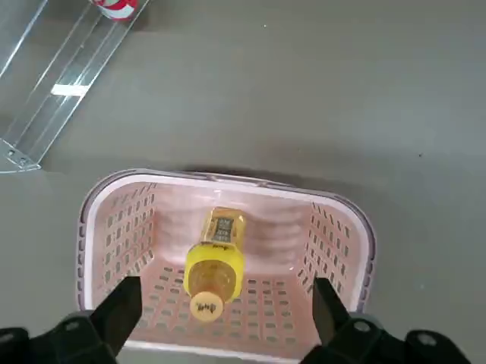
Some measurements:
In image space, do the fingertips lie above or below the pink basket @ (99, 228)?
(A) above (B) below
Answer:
B
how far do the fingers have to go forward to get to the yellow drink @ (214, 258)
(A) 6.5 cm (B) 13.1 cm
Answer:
B
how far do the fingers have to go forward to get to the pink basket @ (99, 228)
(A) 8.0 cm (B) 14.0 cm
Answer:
B
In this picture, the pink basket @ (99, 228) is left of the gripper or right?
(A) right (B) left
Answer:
B
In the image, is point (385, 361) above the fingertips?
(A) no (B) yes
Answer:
A
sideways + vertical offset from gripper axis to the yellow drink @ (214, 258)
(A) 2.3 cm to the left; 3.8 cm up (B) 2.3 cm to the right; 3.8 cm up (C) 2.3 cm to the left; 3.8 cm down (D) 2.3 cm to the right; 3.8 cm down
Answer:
C
